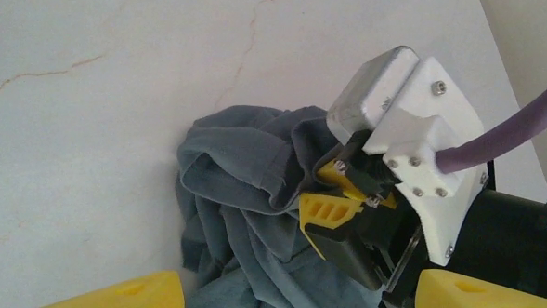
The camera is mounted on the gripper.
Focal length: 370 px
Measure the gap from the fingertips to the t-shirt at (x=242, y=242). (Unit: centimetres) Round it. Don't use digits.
Sixteen centimetres.
